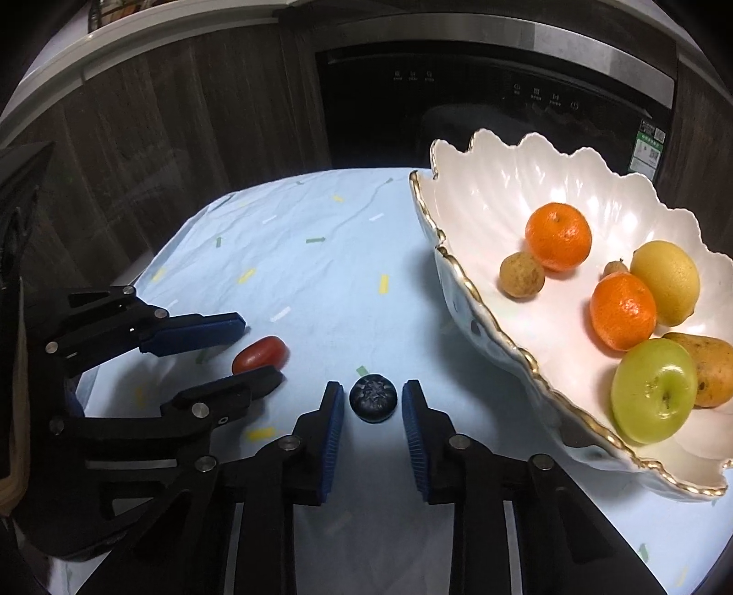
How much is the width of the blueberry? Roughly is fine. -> Around 2 centimeters, I'd say.
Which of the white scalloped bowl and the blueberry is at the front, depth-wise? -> Looks like the white scalloped bowl.
